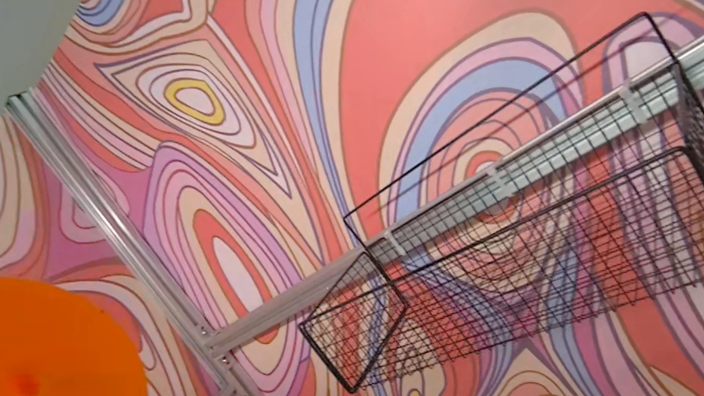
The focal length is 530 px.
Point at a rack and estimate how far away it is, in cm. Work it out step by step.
Pixel: (598, 219)
Edge pixels: (477, 121), (542, 331)
Span in the image = sqrt((542 - 477)^2 + (331 - 121)^2) = 220 px
True span: about 24.6 cm
Depth = focal length * true span / span in the image = 530 * 24.6 / 220 = 59.3 cm
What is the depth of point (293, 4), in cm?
60.6
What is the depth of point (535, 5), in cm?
49.1
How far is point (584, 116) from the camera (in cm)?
46.2
